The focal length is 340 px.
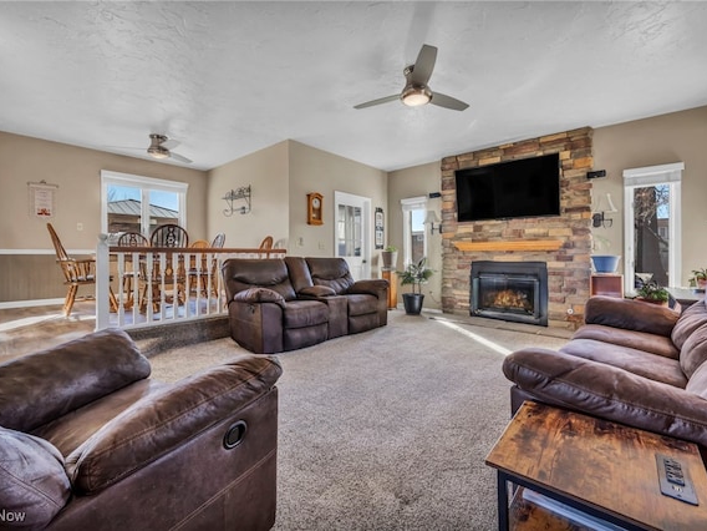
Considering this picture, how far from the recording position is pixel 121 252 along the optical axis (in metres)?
3.31

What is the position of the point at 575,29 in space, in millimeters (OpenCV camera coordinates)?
(1685, -1790, 2584)

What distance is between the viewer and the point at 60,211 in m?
5.38

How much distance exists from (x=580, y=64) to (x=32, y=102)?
5.78 meters

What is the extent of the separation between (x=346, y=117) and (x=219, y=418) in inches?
161

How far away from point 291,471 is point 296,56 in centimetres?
310

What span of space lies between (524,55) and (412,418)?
3.05 m

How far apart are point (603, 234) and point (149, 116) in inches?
238

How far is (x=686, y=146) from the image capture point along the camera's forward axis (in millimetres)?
3905

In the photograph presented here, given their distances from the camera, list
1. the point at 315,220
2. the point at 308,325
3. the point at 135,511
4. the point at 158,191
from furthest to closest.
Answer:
the point at 158,191, the point at 315,220, the point at 308,325, the point at 135,511

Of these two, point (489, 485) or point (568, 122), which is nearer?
point (489, 485)

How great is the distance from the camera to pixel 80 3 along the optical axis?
7.74 feet

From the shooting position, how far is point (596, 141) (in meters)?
4.52

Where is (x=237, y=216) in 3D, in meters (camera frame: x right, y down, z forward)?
(-2.14, -0.90, 6.28)

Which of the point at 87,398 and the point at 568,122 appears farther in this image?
the point at 568,122

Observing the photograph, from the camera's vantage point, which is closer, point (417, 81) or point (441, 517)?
point (441, 517)

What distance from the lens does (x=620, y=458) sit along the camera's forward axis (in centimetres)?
88

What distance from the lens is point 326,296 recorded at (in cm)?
411

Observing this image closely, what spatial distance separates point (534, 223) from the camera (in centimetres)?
499

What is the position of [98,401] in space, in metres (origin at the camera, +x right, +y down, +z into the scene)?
(-0.93, 0.50, 1.25)

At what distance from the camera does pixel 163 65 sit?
10.3 ft

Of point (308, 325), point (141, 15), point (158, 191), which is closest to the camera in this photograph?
point (141, 15)

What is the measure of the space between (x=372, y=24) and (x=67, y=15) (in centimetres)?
222
